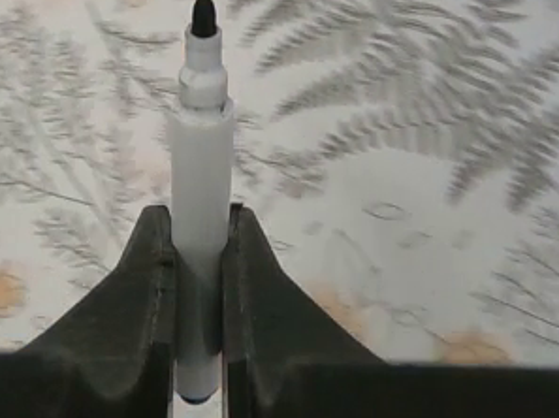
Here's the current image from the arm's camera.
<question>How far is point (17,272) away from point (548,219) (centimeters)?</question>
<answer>19.0 centimeters</answer>
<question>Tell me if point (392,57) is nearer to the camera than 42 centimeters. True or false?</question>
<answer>True</answer>
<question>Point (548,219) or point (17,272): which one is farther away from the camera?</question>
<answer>Point (17,272)</answer>
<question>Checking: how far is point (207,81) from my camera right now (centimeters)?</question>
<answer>10.4 centimeters</answer>
